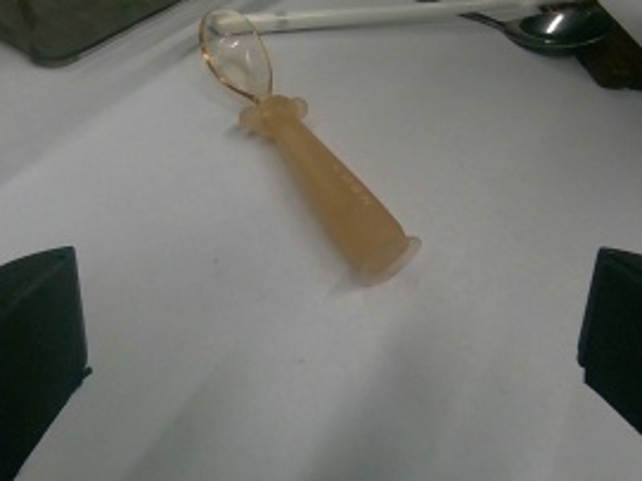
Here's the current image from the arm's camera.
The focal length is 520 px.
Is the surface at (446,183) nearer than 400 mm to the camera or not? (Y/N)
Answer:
Y.
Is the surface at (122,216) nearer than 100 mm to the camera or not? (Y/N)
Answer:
N.
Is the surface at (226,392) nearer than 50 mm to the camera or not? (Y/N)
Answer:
N.
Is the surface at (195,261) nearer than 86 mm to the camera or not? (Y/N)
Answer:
N.
